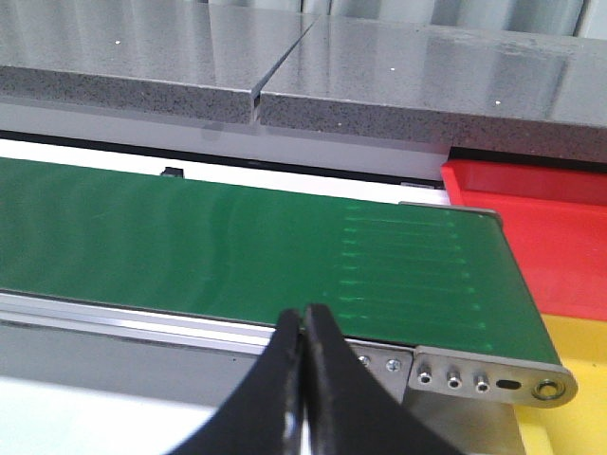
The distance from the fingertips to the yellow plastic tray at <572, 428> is 25 centimetres.
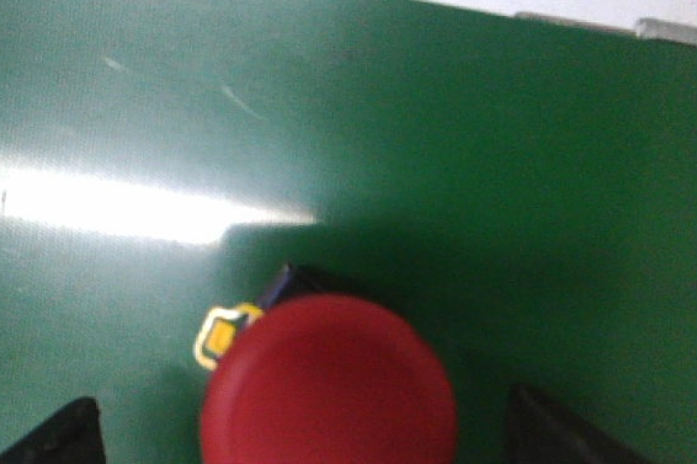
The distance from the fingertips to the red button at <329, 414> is 2 centimetres.
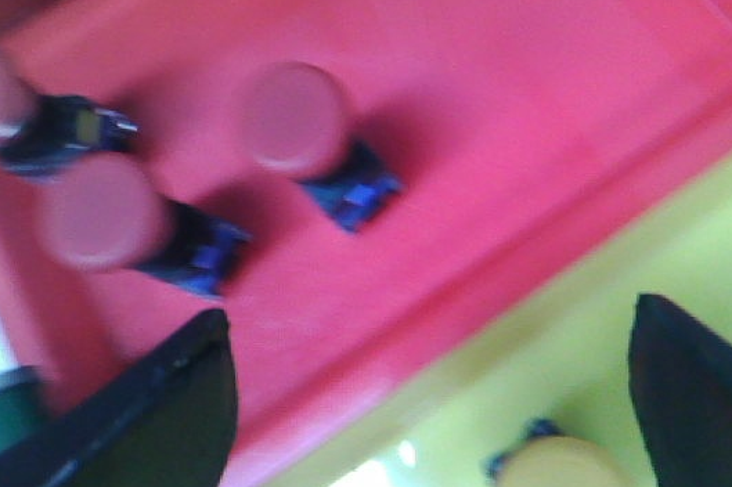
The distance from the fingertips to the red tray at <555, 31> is 21 centimetres.
